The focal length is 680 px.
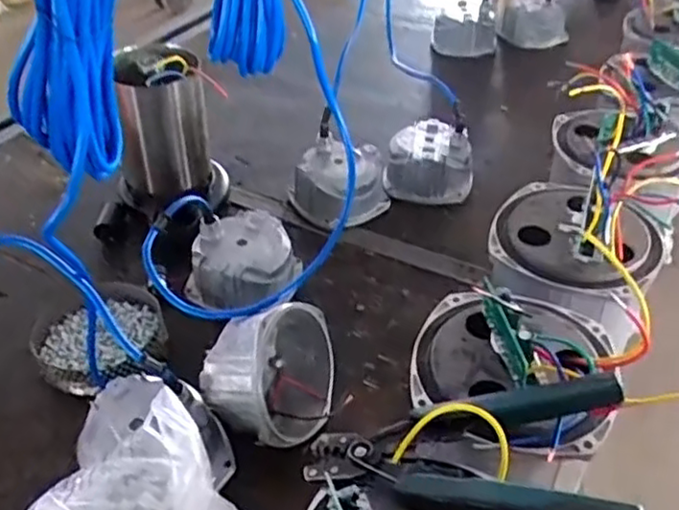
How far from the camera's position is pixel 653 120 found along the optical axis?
0.649 meters

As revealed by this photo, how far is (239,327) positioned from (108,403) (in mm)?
143

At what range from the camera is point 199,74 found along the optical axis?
2.913 ft

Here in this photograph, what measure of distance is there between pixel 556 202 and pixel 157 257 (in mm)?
512

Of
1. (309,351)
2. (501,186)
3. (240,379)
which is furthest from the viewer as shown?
(501,186)

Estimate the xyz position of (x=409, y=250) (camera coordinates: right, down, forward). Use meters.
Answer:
(0.095, -0.006, 0.919)

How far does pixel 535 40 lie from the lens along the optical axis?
58.94 inches

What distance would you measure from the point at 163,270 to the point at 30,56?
0.424 meters

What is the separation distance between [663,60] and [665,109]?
0.443ft

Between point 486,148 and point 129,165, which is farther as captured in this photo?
point 486,148

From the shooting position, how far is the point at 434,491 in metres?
0.353

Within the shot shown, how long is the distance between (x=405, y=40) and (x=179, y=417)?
1.181 m

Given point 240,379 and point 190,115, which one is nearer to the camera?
point 240,379

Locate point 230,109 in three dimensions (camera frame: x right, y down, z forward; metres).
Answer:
(-0.199, -0.266, 1.246)

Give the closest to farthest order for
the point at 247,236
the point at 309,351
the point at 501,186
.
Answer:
the point at 309,351 → the point at 247,236 → the point at 501,186

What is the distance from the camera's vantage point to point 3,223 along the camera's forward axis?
3.307 feet

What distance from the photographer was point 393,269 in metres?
0.897

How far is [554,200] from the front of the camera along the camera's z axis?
60.3 cm

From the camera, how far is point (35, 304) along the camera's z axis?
85.8 centimetres

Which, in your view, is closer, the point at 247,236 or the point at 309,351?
the point at 309,351

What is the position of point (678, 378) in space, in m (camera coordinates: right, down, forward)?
(0.889, 0.323, 1.784)

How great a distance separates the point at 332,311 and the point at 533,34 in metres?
0.961

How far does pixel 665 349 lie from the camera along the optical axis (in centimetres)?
179.6
